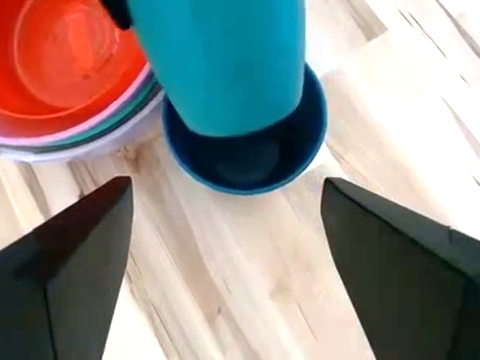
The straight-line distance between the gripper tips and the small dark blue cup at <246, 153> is 17.9 cm.
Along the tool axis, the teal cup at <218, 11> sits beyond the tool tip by 4.4 cm.
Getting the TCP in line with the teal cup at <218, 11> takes 0.2 cm to the left and 4.3 cm up.
